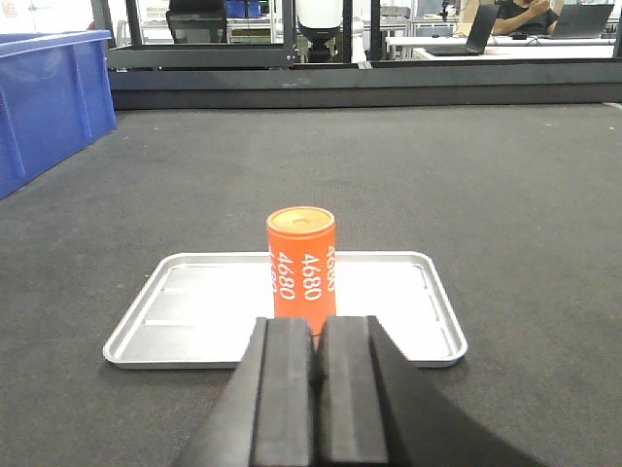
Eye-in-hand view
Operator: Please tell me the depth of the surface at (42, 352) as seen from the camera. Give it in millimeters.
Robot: About 331 millimeters.
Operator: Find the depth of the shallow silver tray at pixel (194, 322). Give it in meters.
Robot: About 0.355 meters.
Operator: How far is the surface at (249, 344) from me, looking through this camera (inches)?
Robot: About 4.1 inches.
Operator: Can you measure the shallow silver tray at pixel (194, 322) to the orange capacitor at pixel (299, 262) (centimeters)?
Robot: About 10.5 centimeters.
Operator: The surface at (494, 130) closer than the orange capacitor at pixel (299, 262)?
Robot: No.
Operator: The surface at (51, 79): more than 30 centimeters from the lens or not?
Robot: Yes.
